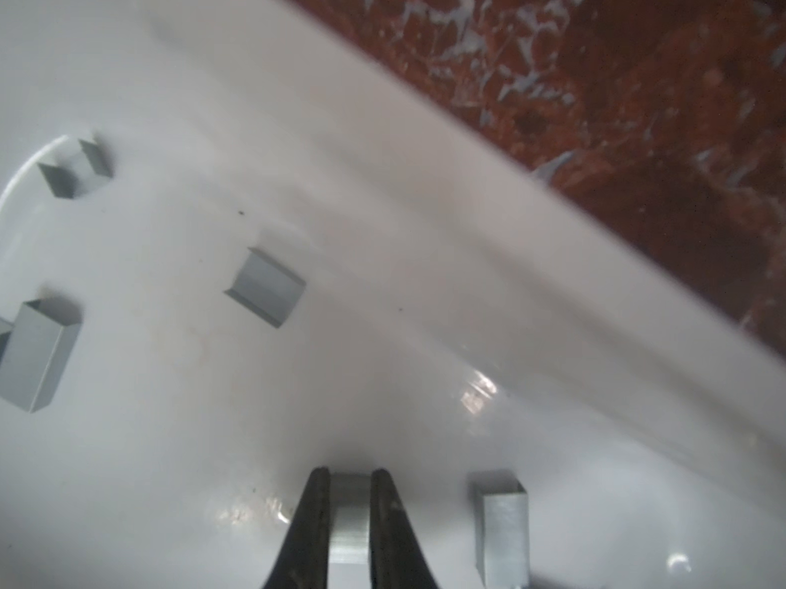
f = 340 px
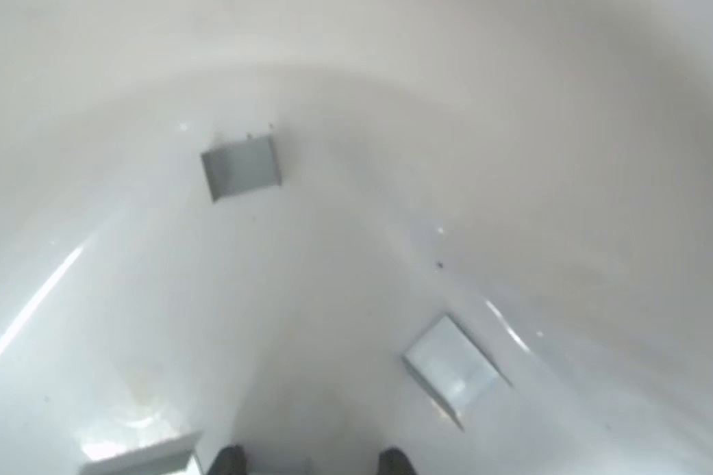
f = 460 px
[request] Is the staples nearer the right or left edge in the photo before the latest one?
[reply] Left.
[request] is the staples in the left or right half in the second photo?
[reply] Left.
